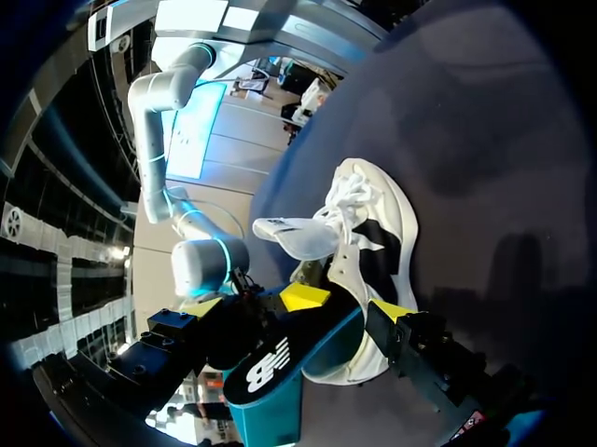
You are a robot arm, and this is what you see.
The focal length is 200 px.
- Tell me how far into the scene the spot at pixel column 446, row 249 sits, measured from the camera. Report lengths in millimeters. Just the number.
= 162
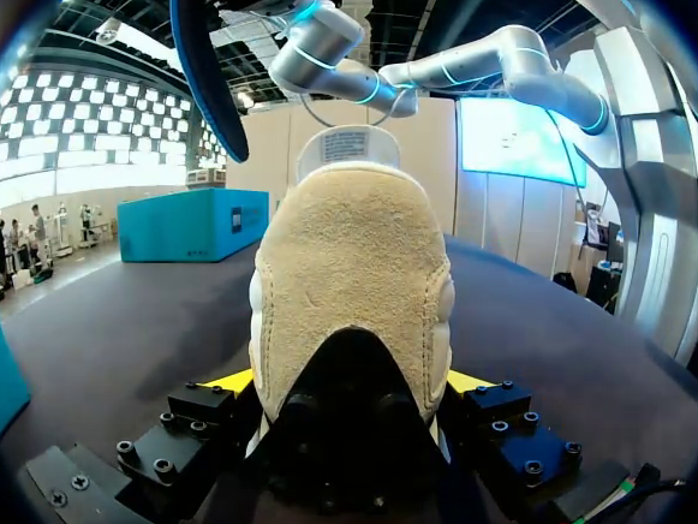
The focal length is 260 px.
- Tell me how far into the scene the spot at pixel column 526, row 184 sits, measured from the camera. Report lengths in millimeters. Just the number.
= 2036
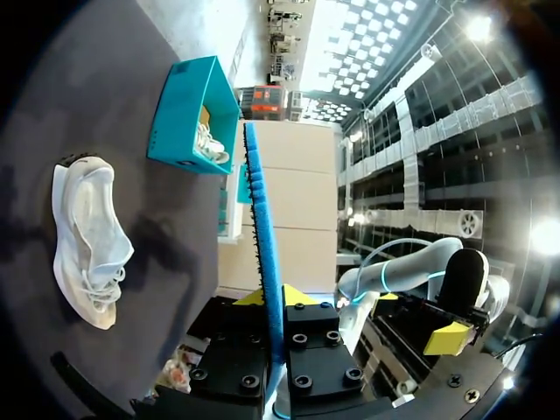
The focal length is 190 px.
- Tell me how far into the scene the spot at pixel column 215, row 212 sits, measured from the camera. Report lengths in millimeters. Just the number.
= 982
